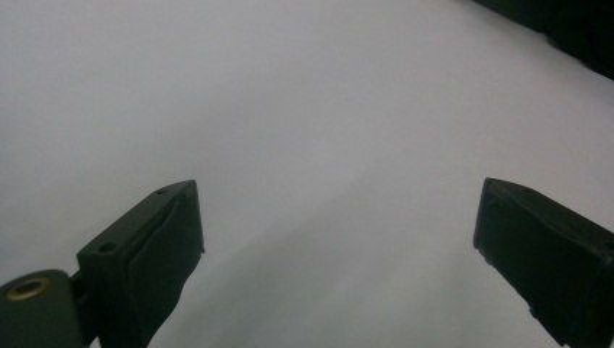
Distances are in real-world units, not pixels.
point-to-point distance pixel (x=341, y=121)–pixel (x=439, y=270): 3.6 inches
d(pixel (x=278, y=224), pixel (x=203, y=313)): 1.8 inches
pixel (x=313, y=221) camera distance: 5.7 inches
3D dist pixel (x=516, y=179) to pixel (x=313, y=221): 4.6 inches
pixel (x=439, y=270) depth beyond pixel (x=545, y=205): 2.5 inches
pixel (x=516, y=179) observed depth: 6.8 inches
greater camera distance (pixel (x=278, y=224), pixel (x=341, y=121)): Pixel (x=341, y=121)
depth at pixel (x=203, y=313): 4.7 inches
